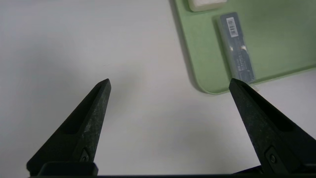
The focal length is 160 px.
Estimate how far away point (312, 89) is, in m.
0.293
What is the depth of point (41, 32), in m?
0.269
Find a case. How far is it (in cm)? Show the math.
Location: (235, 47)
Edges: (225, 51), (245, 46)
Apparent span = sqrt((245 - 225)^2 + (51 - 46)^2) = 21 px
True span: about 3.5 cm
Distance = focal length * true span / apparent span = 160 * 3.5 / 21 = 26.7 cm
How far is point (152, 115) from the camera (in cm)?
27.5
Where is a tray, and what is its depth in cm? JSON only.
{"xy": [207, 66], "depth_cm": 28.2}
